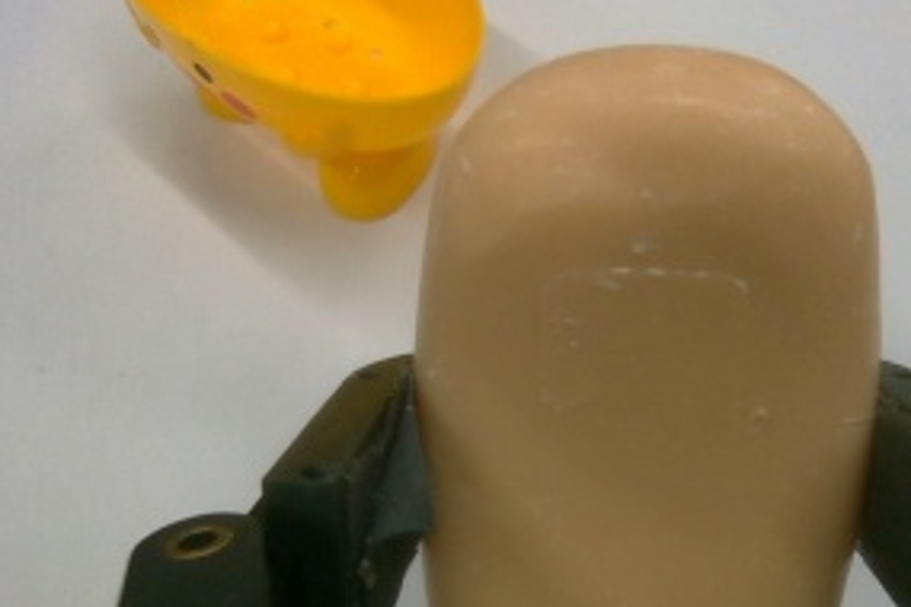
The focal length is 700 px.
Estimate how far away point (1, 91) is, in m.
0.228
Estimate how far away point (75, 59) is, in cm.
23.5
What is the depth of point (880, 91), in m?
0.258
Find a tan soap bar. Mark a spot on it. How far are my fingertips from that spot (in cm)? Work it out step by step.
Where the fingertips would meet: pixel (616, 394), depth ≈ 11.2 cm
Tan soap bar: pixel (650, 321), depth ≈ 7.4 cm
Forward = object depth - fingertip depth = 7.4 - 11.2 = -3.8 cm
Right of the fingertips ≈ 0.1 cm
Down from the fingertips ≈ -1.0 cm
Straight-line distance = sqrt(forward^2 + right^2 + down^2) = sqrt((-3.8)^2 + 0.1^2 + (-1.0)^2) = 3.9 cm
